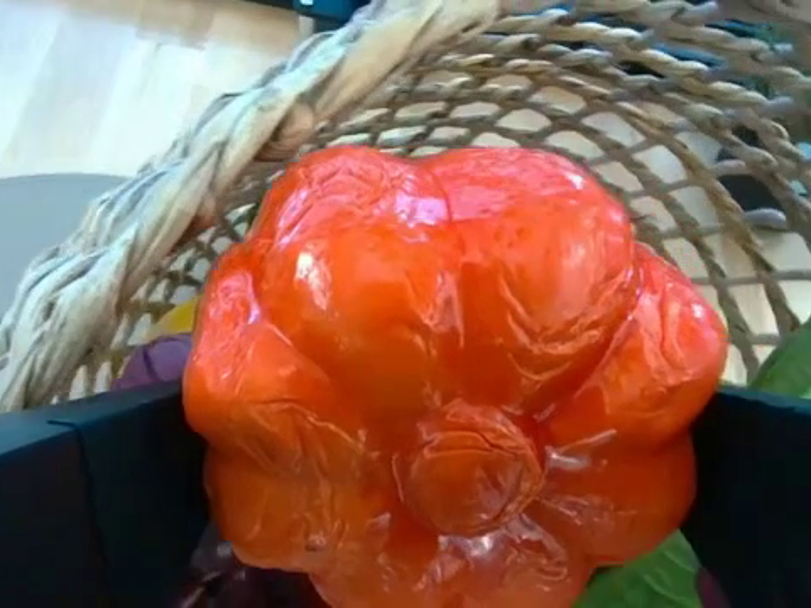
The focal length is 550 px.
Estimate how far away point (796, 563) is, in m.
0.069
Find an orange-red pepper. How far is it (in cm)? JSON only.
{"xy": [457, 362], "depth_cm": 7.0}
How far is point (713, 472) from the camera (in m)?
0.082
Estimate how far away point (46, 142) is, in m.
0.333
